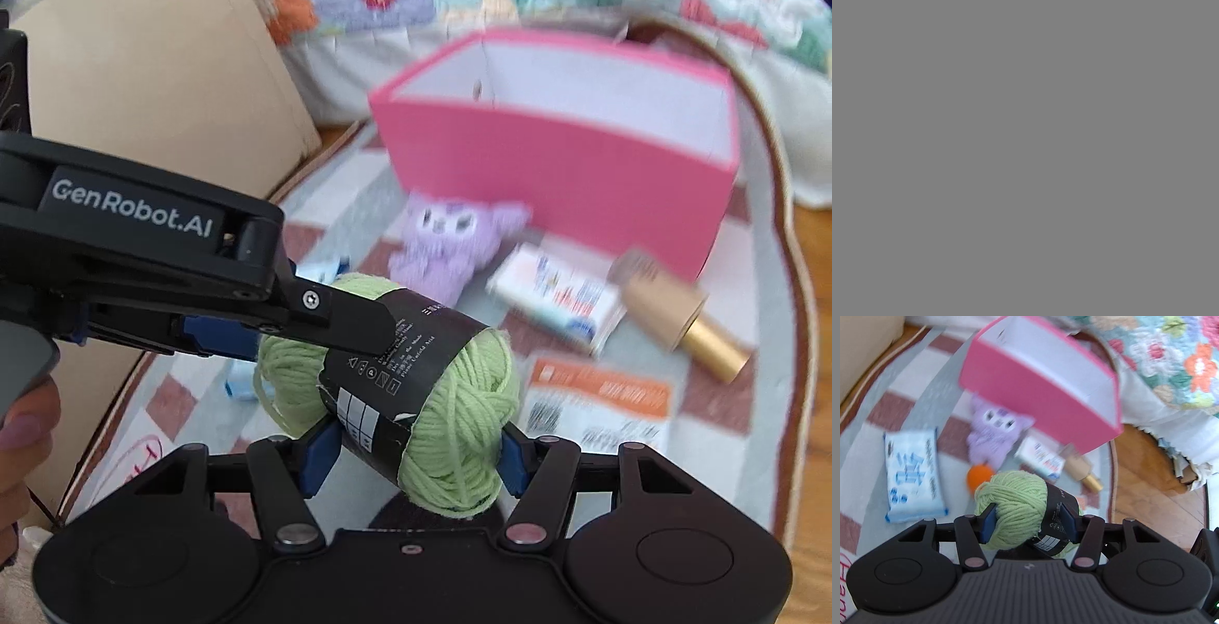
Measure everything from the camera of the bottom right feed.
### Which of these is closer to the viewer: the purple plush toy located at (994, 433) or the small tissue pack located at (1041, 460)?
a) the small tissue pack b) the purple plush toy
b) the purple plush toy

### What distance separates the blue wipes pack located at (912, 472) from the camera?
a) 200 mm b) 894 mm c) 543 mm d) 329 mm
a) 200 mm

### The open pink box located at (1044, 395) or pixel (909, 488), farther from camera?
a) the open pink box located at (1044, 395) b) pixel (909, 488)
a) the open pink box located at (1044, 395)

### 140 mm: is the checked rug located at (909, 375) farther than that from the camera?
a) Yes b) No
a) Yes

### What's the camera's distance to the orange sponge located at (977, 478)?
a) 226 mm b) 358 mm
a) 226 mm

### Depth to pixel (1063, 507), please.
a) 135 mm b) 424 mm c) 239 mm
a) 135 mm

